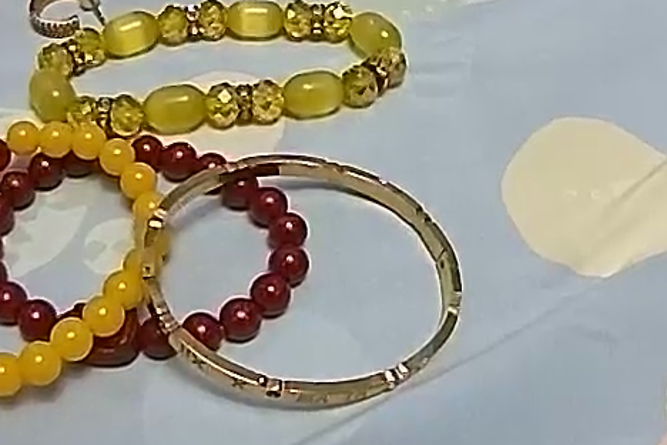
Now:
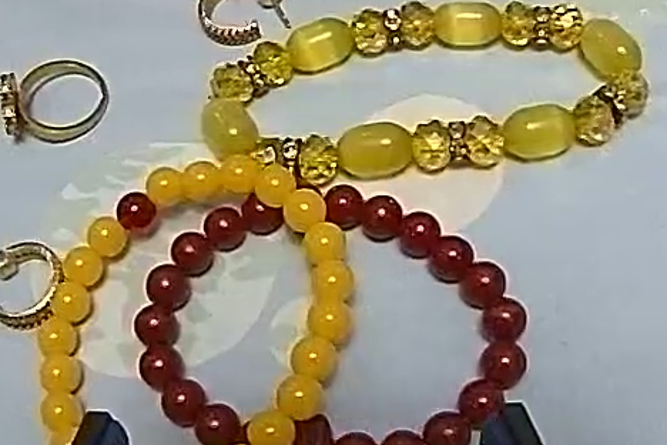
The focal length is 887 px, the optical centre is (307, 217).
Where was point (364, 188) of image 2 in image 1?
[164, 138]
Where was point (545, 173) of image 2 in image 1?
[318, 127]
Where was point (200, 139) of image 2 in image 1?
[25, 103]
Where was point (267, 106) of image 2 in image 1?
[84, 81]
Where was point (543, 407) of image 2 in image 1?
[323, 296]
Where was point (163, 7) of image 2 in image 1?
out of view
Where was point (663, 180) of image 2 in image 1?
[420, 130]
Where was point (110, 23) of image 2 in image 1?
out of view
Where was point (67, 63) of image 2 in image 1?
out of view
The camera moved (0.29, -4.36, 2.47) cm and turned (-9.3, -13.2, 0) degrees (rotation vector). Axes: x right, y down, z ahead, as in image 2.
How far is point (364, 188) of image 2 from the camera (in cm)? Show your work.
Same point in image 1: (164, 138)
Lens distortion: small
Corrected for the turn = (164, 138) rotated by (9.3, 13.2, 0) degrees = (369, -10)
Disparity in y = -10 - 188 = -198 px
Pixels from centre = -10 - 217 = -227 px
Depth = (focal length * move down - pixels from centre * move ahead) / disparity = (887 * (-4.36) - (-227) * 2.47) / (-198) = (-3867.32 - (-560.69)) / (-198) = -3306.63 / (-198) = 16.7 cm
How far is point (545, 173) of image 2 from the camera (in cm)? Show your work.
Same point in image 1: (318, 127)
Lens distortion: small
Corrected for the turn = (318, 127) rotated by (9.3, 13.2, 0) degrees = (531, -28)
Disparity in y = -28 - 173 = -201 px
Pixels from centre = -28 - 217 = -245 px
Depth = (focal length * move down - pixels from centre * move ahead) / disparity = (887 * (-4.36) - (-245) * 2.47) / (-201) = (-3867.32 - (-605.15)) / (-201) = -3262.17 / (-201) = 16.2 cm
